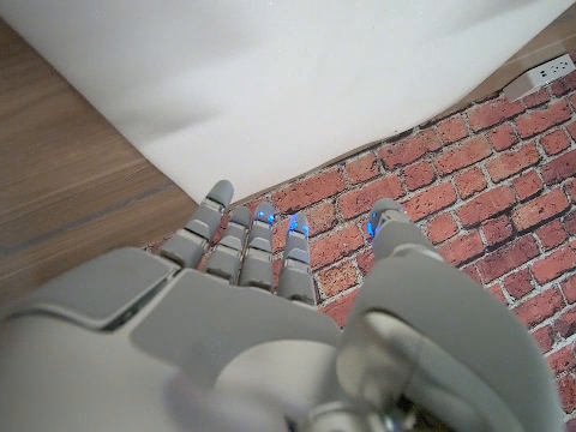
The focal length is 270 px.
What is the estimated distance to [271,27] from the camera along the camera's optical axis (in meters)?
0.190

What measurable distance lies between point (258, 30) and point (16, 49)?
13.7cm

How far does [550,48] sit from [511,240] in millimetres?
412

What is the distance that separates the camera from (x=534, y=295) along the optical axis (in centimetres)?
68.9

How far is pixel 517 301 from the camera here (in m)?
0.680

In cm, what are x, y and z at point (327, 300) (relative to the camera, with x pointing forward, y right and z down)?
(61.6, 9.0, 18.2)

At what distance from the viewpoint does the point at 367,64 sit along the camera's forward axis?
0.290 m

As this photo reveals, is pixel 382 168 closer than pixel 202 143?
No

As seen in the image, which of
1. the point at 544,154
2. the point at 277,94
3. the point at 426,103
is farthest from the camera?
the point at 544,154

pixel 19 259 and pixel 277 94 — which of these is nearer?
pixel 277 94

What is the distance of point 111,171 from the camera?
27.8 centimetres

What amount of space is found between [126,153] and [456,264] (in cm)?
72.9

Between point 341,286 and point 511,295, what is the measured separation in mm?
446

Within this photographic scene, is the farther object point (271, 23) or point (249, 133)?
point (249, 133)

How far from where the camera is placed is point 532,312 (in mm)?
682

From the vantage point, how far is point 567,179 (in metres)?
0.756

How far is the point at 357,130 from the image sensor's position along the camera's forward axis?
47.2 centimetres

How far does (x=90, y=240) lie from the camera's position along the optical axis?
16.53 inches

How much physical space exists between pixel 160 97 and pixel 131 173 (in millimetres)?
134

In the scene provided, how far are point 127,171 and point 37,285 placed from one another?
401 mm

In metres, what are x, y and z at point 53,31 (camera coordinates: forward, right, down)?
(0.132, -0.115, -0.083)

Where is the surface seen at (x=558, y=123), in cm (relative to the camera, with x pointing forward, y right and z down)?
(78.5, 77.3, -24.5)

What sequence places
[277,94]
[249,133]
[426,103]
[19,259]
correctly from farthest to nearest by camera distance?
[426,103]
[19,259]
[249,133]
[277,94]
